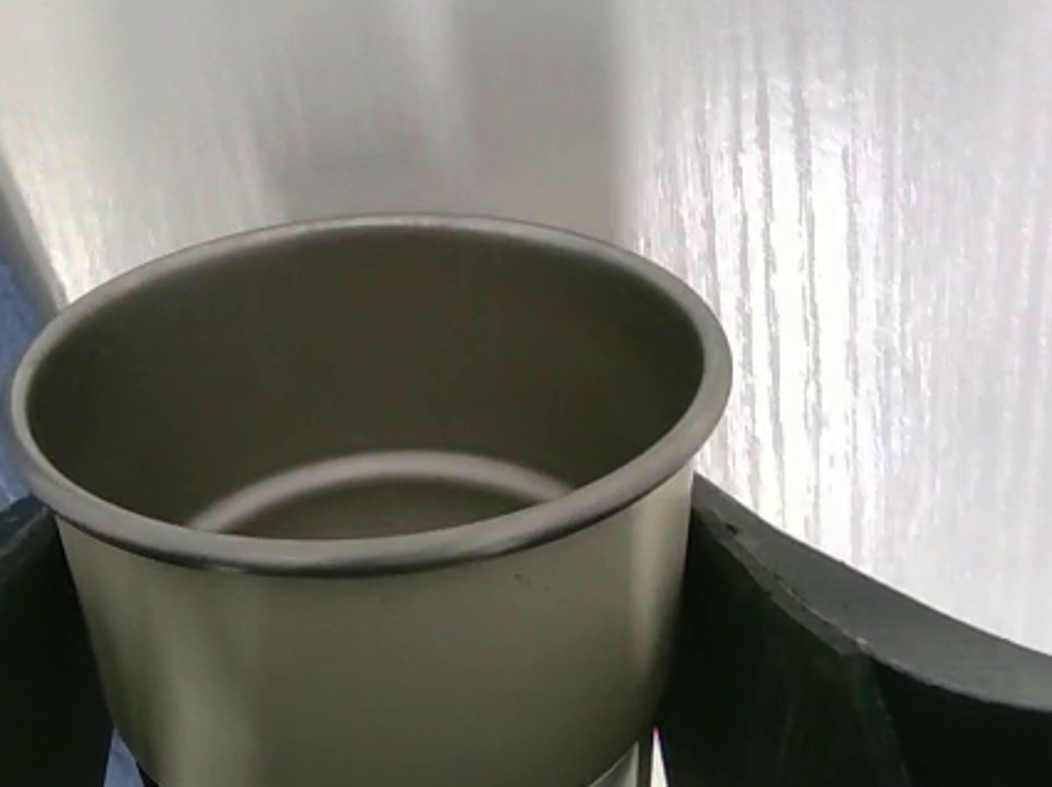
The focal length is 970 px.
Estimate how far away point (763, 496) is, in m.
0.156
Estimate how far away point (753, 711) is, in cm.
9.6
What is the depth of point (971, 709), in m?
0.059
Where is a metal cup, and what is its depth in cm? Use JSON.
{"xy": [367, 550], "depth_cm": 7.8}
